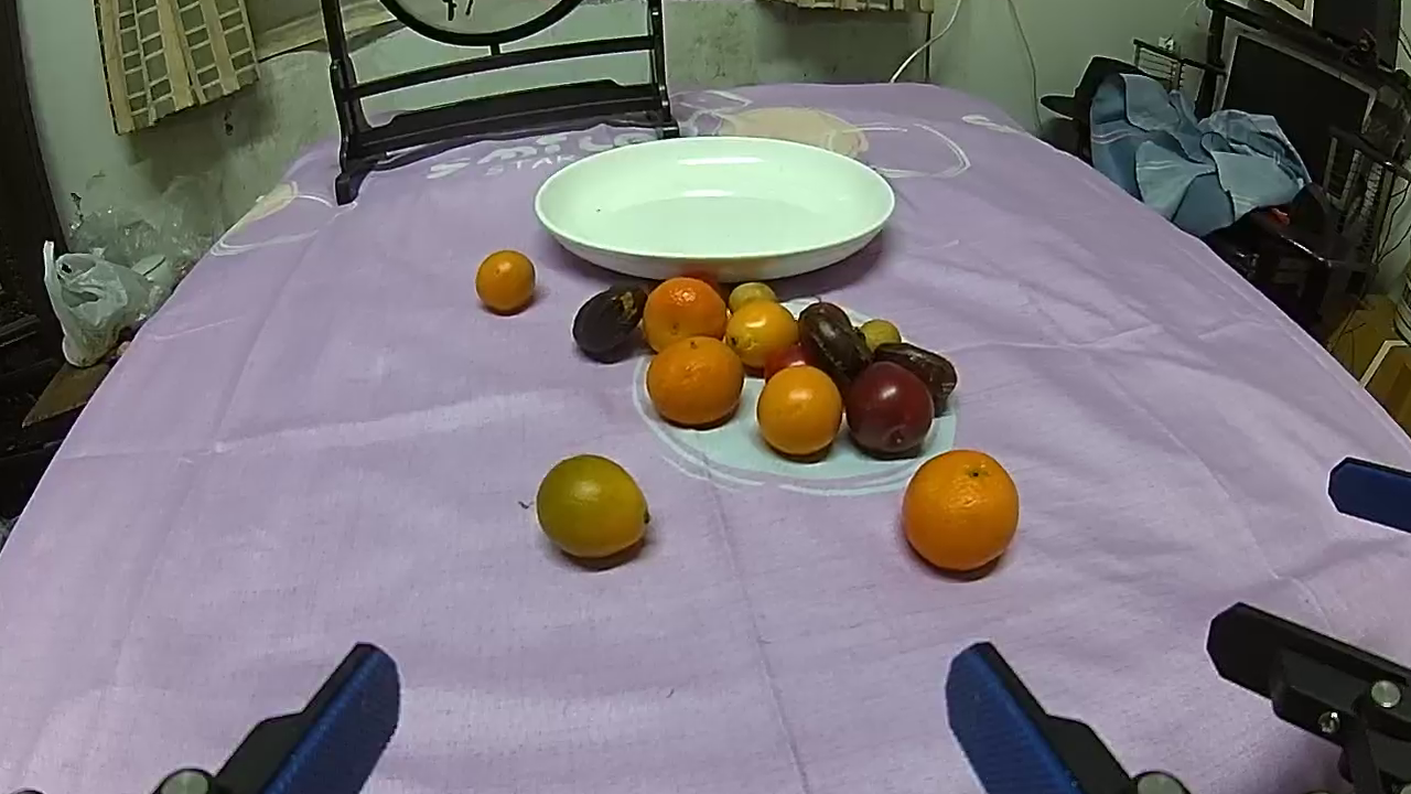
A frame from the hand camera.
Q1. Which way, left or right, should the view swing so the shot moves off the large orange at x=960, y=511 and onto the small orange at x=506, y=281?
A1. Left

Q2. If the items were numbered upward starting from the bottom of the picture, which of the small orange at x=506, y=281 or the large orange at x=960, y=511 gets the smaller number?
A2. The large orange

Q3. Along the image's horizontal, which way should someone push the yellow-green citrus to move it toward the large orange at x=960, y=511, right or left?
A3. Right

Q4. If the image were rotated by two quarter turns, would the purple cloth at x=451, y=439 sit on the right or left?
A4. Right

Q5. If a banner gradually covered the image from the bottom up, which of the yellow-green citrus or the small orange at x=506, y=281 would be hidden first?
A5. The yellow-green citrus

